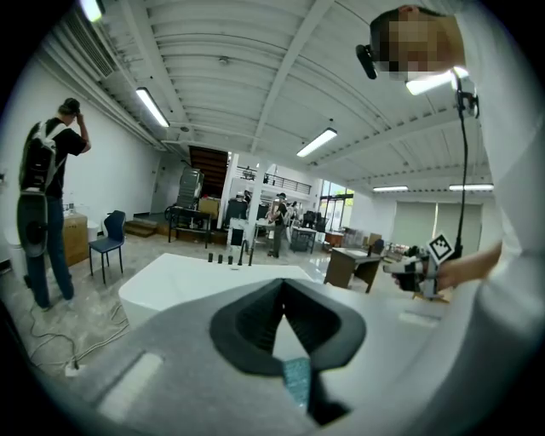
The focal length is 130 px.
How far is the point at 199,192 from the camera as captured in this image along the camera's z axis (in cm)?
364.4

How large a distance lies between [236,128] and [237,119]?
33.8 cm

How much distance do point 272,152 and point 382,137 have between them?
2900 mm

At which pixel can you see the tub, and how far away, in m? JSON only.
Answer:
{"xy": [188, 277], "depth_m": 0.858}

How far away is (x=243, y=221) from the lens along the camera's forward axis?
10.399 ft

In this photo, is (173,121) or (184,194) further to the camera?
(184,194)

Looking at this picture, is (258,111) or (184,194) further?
(184,194)

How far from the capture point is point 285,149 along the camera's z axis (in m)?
3.35

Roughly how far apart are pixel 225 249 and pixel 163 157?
13.493 ft

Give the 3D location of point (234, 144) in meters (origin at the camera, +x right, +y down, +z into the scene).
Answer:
(-1.228, -2.073, 3.257)

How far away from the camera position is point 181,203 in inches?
126.94

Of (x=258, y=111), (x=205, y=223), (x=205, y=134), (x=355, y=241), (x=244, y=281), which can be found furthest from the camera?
(x=355, y=241)

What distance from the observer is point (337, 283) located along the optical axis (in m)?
1.78

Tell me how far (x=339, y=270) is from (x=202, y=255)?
2.69 metres

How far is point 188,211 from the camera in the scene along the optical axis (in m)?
2.73

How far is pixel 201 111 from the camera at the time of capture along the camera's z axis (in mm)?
1978

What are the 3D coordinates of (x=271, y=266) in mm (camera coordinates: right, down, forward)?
(-79, 572, 1431)

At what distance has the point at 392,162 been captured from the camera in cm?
252.2
